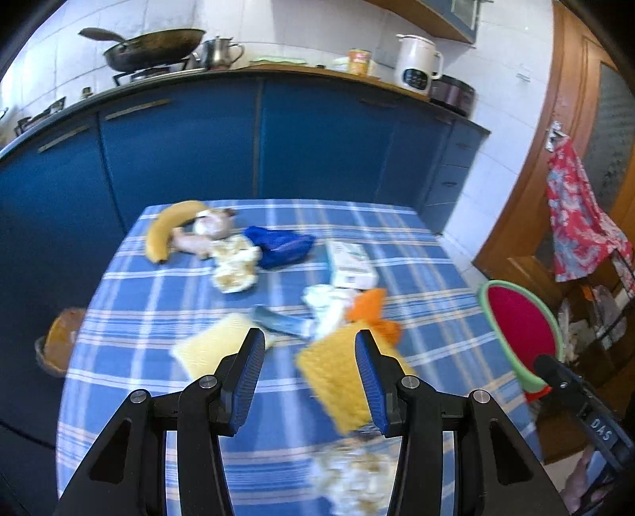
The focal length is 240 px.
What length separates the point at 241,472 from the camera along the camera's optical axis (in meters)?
0.14

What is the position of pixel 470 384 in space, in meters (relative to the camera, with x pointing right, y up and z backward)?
(0.184, -0.132, -0.218)

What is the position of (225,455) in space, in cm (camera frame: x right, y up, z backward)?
(-7.1, -15.2, -15.1)

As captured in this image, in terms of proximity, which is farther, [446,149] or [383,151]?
[446,149]

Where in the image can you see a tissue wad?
(234, 265)

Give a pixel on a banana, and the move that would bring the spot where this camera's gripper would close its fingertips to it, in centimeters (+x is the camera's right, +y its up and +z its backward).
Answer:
(166, 230), offset (-21.2, 9.5, -17.9)

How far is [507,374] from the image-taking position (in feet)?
0.74

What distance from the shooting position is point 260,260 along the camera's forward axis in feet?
0.99

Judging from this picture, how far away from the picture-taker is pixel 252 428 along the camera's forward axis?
174 millimetres

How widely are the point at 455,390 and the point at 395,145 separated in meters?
0.81

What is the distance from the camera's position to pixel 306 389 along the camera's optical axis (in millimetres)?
207

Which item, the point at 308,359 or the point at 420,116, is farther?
the point at 420,116

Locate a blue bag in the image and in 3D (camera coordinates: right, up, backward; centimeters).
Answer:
(281, 246), at (-3.7, 3.1, -30.2)

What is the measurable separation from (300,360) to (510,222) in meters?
1.41

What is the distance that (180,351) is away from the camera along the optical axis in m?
0.19

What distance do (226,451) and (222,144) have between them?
23.10 inches

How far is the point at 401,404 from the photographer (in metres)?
0.07

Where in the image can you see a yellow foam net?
(337, 376)

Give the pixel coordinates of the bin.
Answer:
(520, 325)

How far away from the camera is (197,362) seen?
189 mm

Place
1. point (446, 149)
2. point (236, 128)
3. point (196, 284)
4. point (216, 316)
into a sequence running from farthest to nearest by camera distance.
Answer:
point (446, 149)
point (236, 128)
point (196, 284)
point (216, 316)

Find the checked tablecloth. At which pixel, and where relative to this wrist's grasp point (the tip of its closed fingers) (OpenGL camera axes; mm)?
[131, 318], offset (-210, -20, -95)

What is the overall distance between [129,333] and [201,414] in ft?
0.76
